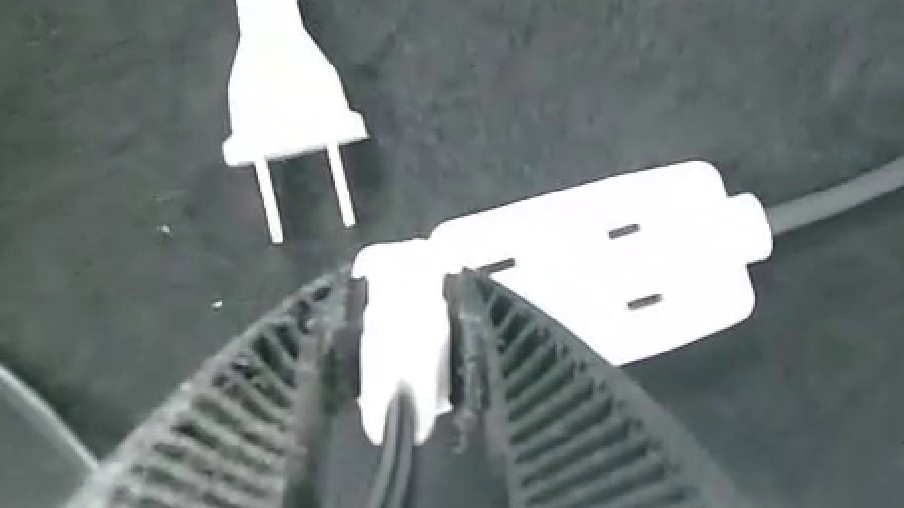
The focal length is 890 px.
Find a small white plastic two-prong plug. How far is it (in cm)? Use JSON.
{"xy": [288, 104], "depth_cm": 15.5}
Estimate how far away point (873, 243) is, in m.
0.160
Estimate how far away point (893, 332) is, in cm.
15.9
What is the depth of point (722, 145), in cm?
16.0
